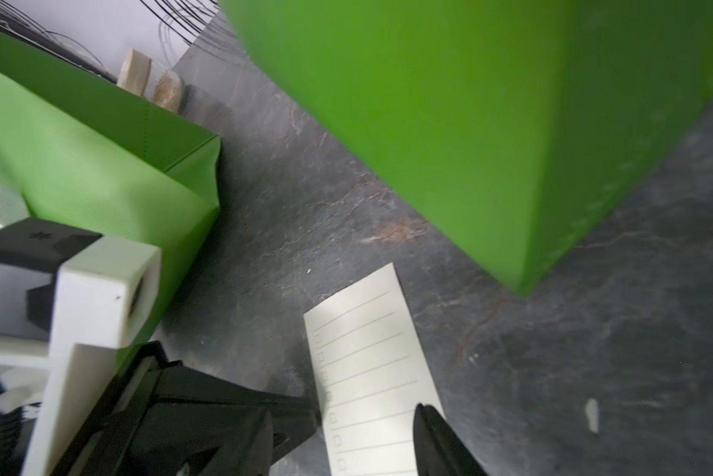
To line the gripper up with the receipt at pixel (x=365, y=378), it needs to move 1.1 centimeters right.
